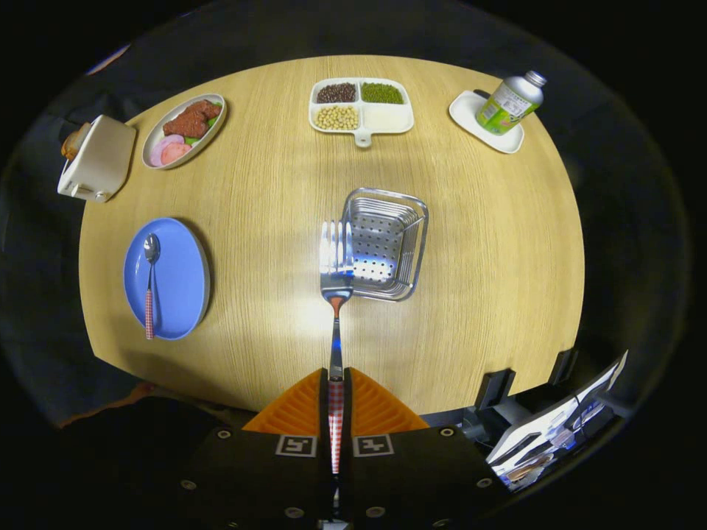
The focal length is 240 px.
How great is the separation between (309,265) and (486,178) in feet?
0.940

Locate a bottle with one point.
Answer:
[509, 102]

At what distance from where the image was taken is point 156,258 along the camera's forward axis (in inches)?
11.75

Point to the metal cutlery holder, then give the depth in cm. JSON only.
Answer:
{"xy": [386, 243], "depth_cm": 28.5}

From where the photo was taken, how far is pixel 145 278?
301 millimetres

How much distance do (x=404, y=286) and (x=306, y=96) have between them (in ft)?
1.249

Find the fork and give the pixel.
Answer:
(335, 276)

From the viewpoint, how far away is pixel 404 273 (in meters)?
0.284

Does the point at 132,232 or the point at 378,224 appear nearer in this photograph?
the point at 378,224

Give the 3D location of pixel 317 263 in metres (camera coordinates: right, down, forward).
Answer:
(-0.044, -0.003, 0.297)

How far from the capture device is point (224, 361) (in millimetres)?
302

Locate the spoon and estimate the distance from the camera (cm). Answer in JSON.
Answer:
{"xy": [151, 284], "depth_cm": 30.1}

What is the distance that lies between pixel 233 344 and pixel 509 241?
429mm

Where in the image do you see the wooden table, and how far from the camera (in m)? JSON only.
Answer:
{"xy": [271, 183], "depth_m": 0.303}

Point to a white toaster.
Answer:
[97, 158]

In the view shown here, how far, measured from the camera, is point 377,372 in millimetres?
290

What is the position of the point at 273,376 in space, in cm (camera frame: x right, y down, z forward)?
(-11.3, 18.3, 29.8)

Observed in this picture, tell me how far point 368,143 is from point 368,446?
1.132ft

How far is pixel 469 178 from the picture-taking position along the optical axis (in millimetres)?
291

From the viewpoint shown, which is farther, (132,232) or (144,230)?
(132,232)

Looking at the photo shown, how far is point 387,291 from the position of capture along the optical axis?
0.933 feet

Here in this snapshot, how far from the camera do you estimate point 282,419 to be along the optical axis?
0.079m
